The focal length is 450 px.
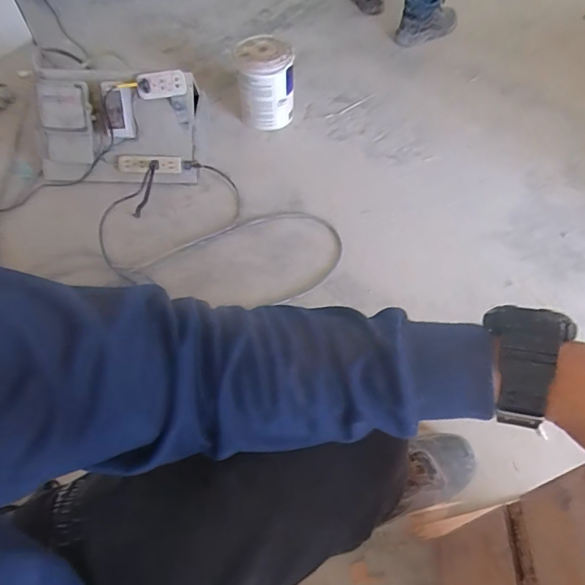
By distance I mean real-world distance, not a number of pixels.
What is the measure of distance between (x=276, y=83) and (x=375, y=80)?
0.451m

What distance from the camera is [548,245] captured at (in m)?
1.112

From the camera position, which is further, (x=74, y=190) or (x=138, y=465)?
(x=74, y=190)

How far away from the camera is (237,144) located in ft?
4.364

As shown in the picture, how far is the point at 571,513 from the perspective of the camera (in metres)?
0.384

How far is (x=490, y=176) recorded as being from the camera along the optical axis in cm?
123.9

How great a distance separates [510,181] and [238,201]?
2.476 ft

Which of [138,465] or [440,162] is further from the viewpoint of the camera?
[440,162]

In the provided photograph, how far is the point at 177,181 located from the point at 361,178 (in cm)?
51.6

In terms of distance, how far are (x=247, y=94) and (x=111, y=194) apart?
0.489m

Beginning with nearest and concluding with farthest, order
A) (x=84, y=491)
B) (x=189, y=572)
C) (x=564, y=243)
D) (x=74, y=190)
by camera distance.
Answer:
(x=189, y=572) → (x=84, y=491) → (x=564, y=243) → (x=74, y=190)

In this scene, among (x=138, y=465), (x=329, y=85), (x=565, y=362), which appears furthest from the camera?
(x=329, y=85)

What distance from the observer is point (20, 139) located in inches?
51.02

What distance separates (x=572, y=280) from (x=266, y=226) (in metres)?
0.746

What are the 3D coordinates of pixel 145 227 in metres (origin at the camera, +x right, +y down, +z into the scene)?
(-0.385, -0.169, 1.171)

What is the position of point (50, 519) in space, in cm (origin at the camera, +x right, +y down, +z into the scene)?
(-20.4, 19.2, 37.8)

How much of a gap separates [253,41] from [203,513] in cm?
130.4

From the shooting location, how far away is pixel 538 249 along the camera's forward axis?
1.107 m

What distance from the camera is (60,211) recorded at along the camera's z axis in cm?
126.9

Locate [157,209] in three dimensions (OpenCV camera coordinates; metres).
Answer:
(-0.369, -0.227, 1.227)

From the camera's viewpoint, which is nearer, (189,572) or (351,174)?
(189,572)

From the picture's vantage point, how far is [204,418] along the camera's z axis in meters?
0.296

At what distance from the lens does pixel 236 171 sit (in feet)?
4.106
